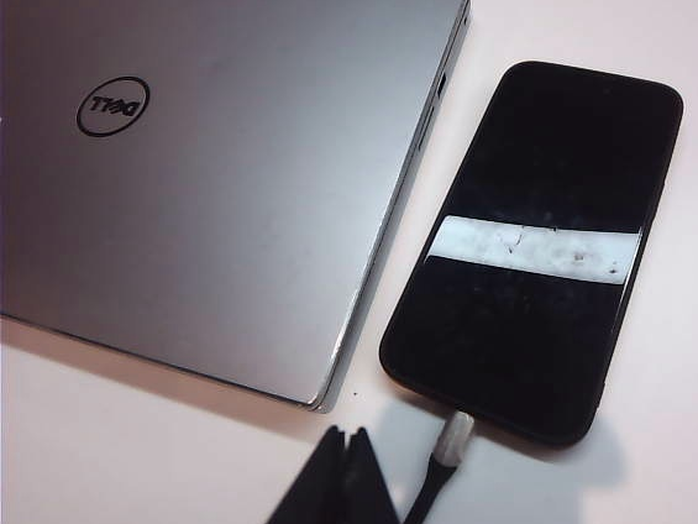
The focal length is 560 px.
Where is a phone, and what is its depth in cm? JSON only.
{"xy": [507, 320], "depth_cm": 21.0}
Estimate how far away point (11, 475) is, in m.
0.225
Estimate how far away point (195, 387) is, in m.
0.230
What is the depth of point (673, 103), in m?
0.245
